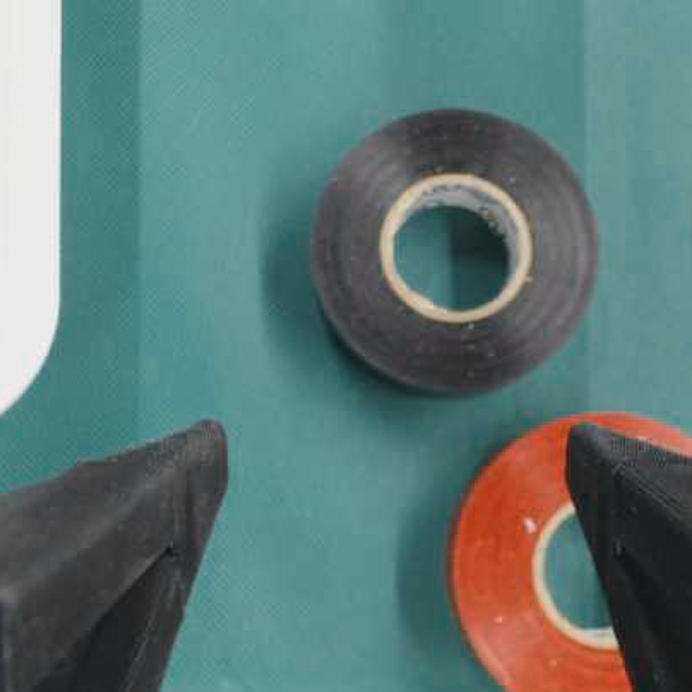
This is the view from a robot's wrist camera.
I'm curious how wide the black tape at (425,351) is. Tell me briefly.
Something like 6.8 centimetres.
